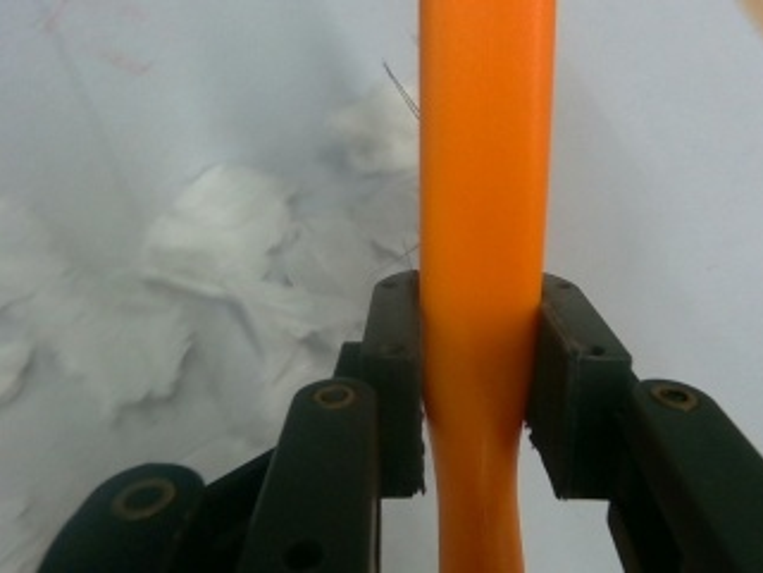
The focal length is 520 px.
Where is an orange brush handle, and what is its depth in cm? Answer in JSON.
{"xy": [485, 37], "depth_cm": 8.0}
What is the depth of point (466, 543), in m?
0.10
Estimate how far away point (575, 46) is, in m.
0.24
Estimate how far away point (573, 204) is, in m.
0.22
